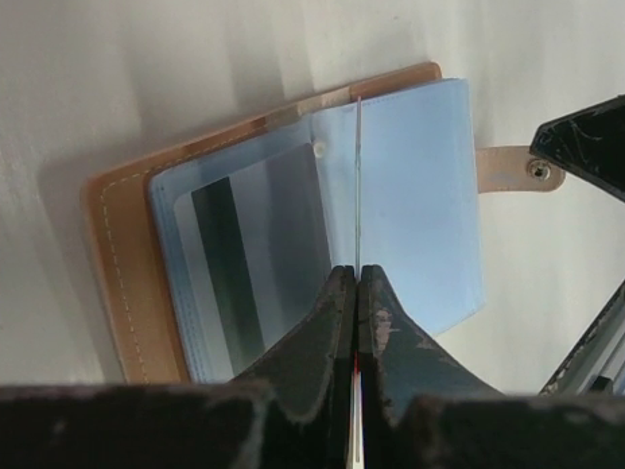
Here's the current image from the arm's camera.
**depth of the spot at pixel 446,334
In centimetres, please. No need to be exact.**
roughly 27 centimetres

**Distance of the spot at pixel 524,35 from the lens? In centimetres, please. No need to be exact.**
roughly 29 centimetres

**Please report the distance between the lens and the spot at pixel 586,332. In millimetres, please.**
roughly 427 millimetres

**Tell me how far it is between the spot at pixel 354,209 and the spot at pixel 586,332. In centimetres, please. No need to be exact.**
roughly 31 centimetres

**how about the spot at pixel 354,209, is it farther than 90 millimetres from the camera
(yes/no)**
yes

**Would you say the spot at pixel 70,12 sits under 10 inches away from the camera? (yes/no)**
yes

